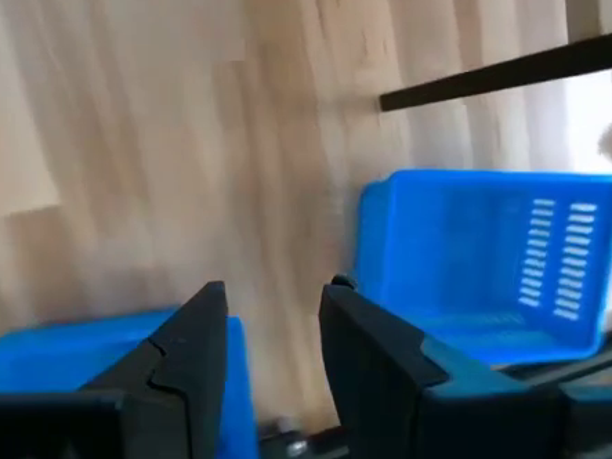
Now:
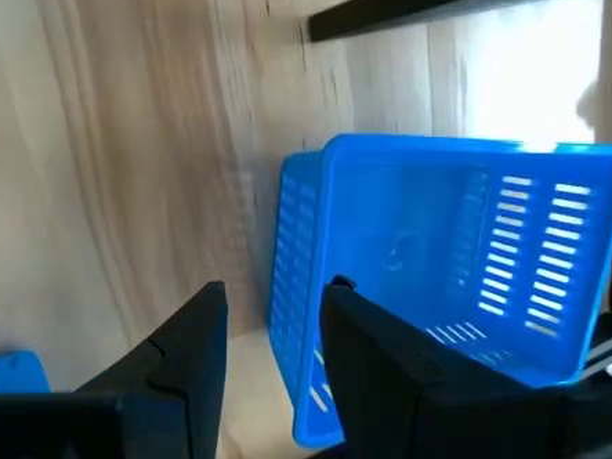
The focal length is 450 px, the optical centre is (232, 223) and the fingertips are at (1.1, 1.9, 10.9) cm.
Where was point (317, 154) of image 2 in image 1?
[383, 183]
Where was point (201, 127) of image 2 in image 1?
[309, 167]
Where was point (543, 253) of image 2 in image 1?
[565, 256]
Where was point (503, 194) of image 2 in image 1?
[533, 212]
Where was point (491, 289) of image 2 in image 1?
[528, 286]
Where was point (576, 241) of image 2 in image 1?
[588, 245]
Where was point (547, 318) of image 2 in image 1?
[571, 305]
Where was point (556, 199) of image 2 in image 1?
[571, 215]
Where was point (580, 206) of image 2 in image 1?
[589, 220]
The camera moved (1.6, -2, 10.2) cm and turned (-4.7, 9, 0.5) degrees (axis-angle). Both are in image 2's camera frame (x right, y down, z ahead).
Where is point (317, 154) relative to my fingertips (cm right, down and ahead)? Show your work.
Match in image 1: (383, 183)
Lens distortion: small
With the camera's turn undone = (383, 183) rotated by (4.7, -9, -0.5) degrees = (308, 147)
Disparity in x = 308 - 317 = -9 px, too small to triangulate
Depth by eye ≈ 15.4 cm
Right of the camera = (x - centre x) × depth / focal length = (317 - 232) × 15.4 / 450 = 2.9 cm
Down from the camera = (y - centre y) × depth / focal length = (154 - 223) × 15.4 / 450 = -2.4 cm
Offset = (right, down, depth) - fingertips = (2.9, -2.4, 15.4) - (1.1, 1.9, 10.9) = (1.8, -4.3, 4.5) cm
Between the fingers? no
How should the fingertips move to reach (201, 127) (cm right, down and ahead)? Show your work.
Match in image 1: (309, 167)
Lens distortion: small
With the camera's turn undone = (309, 167) rotated by (4.7, -9, -0.5) degrees = (237, 130)
Disparity in x = 237 - 201 = 36 px
Pixels from centre = 237 - 232 = 5 px
Depth = (focal length × move right - pixels from centre × move ahead) / disparity = (450 × 1.6 - 5 × 10.2) / 36 = (720 - 51) / 36 = 669 / 36 = 18.6 cm
Right of the camera = (x - centre x) × depth / focal length = (201 - 232) × 18.6 / 450 = -1.3 cm
Down from the camera = (y - centre y) × depth / focal length = (127 - 223) × 18.6 / 450 = -4.0 cm
Offset = (right, down, depth) - fingertips = (-1.3, -4.0, 18.6) - (1.1, 1.9, 10.9) = (-2.4, -5.9, 7.7) cm
Between the fingers? no
